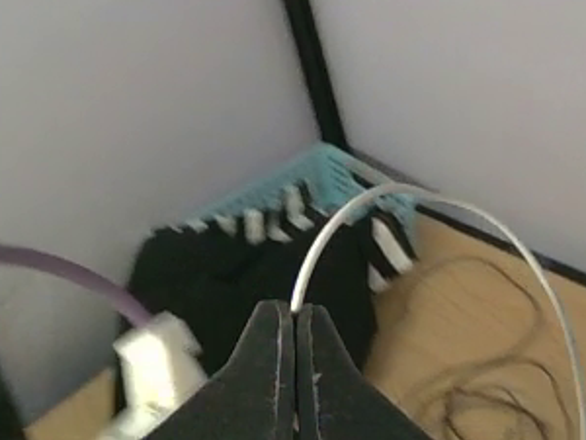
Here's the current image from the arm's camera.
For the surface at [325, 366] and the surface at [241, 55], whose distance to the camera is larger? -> the surface at [241, 55]
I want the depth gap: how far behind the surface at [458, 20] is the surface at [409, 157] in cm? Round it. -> roughly 22cm
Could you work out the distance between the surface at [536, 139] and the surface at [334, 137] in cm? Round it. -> roughly 36cm
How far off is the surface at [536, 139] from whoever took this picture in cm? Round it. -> roughly 82cm
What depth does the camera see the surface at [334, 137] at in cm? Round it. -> roughly 112cm
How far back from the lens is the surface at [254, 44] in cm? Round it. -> roughly 100cm
